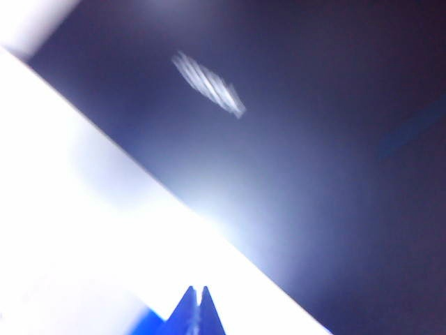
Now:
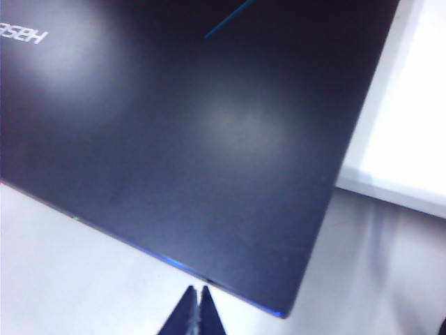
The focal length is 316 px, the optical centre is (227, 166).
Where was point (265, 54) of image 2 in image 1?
[432, 188]
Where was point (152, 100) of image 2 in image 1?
[333, 205]
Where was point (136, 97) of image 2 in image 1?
[320, 197]
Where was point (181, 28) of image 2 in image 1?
[363, 135]
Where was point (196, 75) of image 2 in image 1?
[370, 191]
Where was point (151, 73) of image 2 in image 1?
[333, 177]
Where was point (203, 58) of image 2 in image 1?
[378, 175]
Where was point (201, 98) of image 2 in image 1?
[372, 215]
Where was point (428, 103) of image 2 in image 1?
out of view
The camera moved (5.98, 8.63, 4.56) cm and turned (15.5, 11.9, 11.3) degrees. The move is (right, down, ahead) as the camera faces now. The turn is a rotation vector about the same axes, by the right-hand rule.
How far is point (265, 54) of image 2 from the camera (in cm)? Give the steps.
Match in image 1: (432, 188)
Lens distortion: small
With the camera's turn undone = (432, 188) rotated by (-15.5, -11.9, -11.3) degrees = (363, 237)
Parallax in y = 237 - 54 = 183 px
Pixels from centre = 237 - 166 = 71 px
Depth = (focal length * move down - pixels from centre * move ahead) / parallax = (316 * 8.63 - 71 * 4.56) / 183 = (2727.08 - 323.76) / 183 = 2403.32 / 183 = 13.1 cm
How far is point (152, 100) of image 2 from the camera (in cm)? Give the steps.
Match in image 1: (333, 205)
Lens distortion: small
With the camera's turn undone = (333, 205) rotated by (-15.5, -11.9, -11.3) degrees = (282, 276)
Parallax in y = 276 - 100 = 176 px
Pixels from centre = 276 - 166 = 110 px
Depth = (focal length * move down - pixels from centre * move ahead) / parallax = (316 * 8.63 - 110 * 4.56) / 176 = (2727.08 - 501.6) / 176 = 2225.48 / 176 = 12.6 cm
